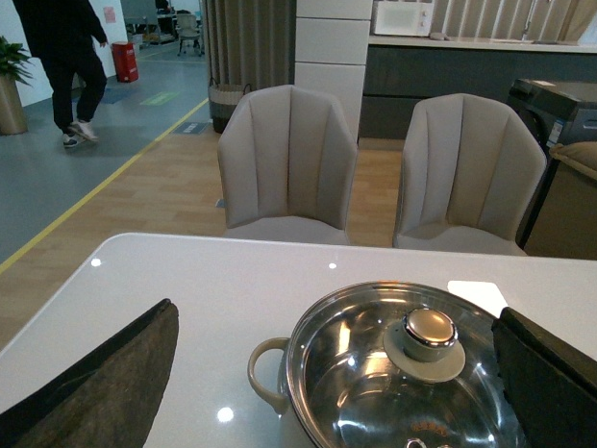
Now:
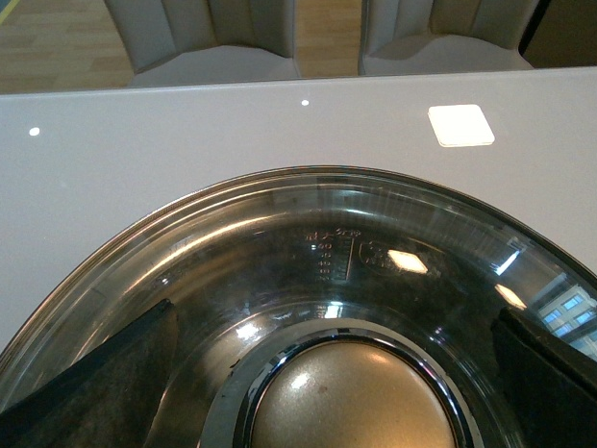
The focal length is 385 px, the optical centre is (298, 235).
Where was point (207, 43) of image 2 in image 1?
[281, 213]
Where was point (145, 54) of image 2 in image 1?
[238, 216]
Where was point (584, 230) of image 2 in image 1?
hidden
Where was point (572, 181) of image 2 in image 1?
[536, 321]
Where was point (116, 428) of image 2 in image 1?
on the gripper
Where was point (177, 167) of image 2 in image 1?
[297, 288]
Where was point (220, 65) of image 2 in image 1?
[290, 229]
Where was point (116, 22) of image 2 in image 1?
[225, 194]
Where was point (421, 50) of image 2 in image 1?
[440, 234]
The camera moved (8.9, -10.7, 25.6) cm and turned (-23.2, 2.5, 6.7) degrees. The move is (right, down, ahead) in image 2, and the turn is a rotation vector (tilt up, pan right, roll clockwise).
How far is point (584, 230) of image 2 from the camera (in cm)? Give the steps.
In image 1: hidden, so can't triangulate
Estimated depth ≈ 33.8 cm
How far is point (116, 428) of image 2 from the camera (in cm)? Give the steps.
In image 1: it moves with the camera, so can't triangulate
Estimated depth ≈ 7.5 cm
